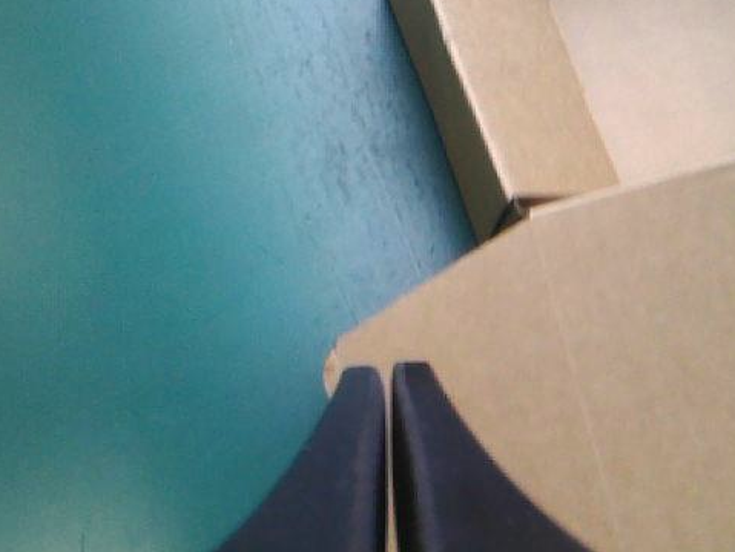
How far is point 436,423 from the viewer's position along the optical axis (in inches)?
3.81

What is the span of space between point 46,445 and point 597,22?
0.37m

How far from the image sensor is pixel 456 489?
0.08 m

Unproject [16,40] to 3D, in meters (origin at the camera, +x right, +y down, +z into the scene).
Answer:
(-0.200, -0.135, 0.431)

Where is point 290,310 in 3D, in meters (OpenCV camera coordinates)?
(-0.039, 0.018, 0.392)

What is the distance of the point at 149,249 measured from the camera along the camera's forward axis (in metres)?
0.40

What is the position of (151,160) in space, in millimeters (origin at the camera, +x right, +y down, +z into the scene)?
(-118, -63, 413)

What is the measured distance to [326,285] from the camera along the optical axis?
0.39 meters

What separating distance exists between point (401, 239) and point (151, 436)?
15.8 centimetres

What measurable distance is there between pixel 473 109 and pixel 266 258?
14.7cm

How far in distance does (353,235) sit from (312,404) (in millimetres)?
89

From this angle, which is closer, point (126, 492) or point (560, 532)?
point (560, 532)

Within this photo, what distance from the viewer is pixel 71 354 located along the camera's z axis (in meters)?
0.39

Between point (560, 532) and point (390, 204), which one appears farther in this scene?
point (390, 204)

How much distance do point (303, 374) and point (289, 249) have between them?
0.07 metres

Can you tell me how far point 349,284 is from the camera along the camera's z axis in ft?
1.29

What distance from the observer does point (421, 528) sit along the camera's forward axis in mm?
78

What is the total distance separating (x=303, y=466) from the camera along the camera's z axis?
89 millimetres

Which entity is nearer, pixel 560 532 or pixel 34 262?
pixel 560 532

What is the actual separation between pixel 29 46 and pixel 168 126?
9.6 cm

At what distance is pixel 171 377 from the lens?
388mm
